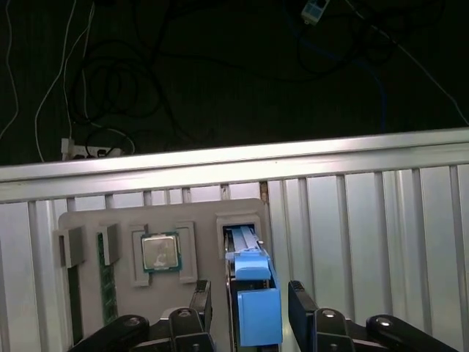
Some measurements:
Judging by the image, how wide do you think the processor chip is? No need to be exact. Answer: 37 millimeters
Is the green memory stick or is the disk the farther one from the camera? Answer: The green memory stick
